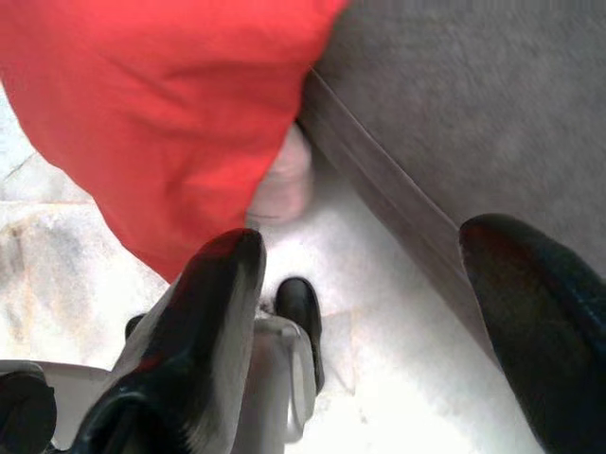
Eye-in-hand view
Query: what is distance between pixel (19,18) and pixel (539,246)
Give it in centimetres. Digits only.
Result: 29.2
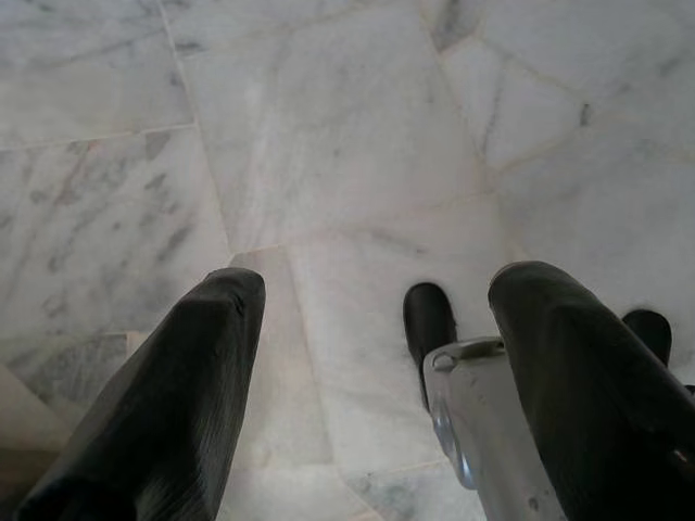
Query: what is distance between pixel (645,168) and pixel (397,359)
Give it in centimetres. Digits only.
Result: 44.0
